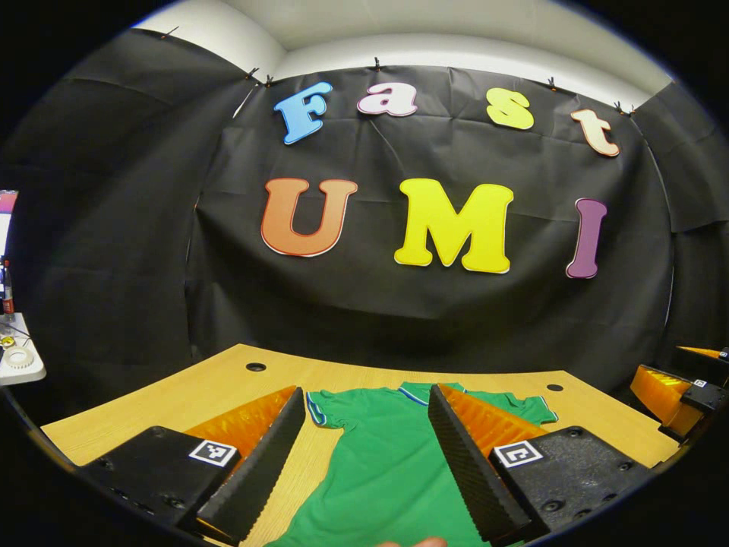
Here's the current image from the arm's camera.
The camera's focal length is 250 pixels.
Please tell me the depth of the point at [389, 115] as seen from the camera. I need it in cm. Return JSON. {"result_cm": 70.1}
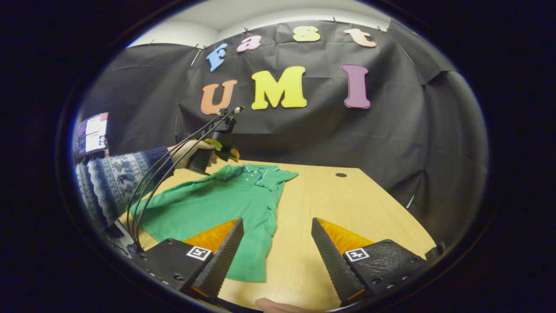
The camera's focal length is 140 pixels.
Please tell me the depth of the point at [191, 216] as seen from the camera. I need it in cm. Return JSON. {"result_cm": 23.9}
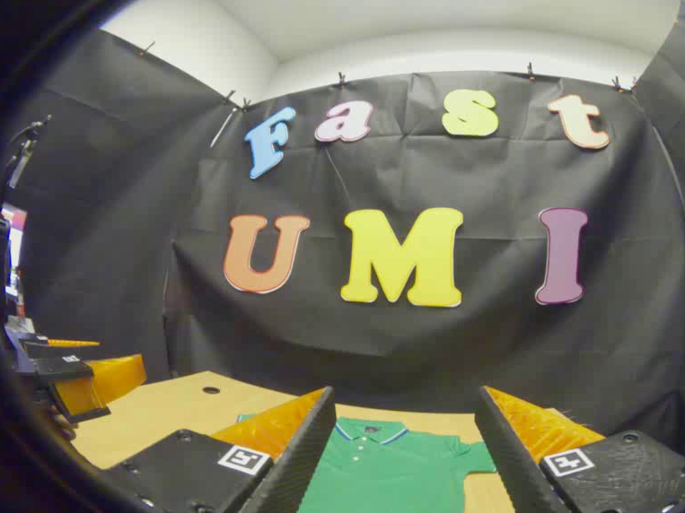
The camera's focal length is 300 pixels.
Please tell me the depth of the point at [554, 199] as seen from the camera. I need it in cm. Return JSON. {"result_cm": 63.7}
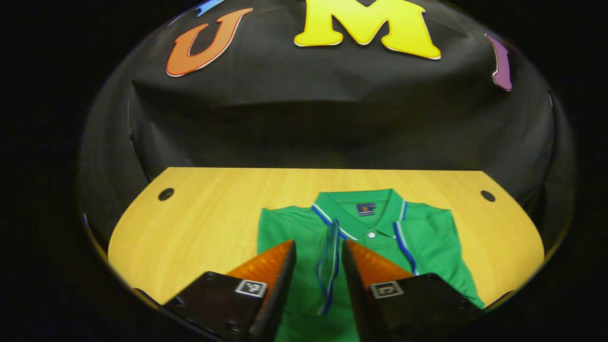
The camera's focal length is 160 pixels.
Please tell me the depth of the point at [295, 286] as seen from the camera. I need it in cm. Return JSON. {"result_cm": 12.8}
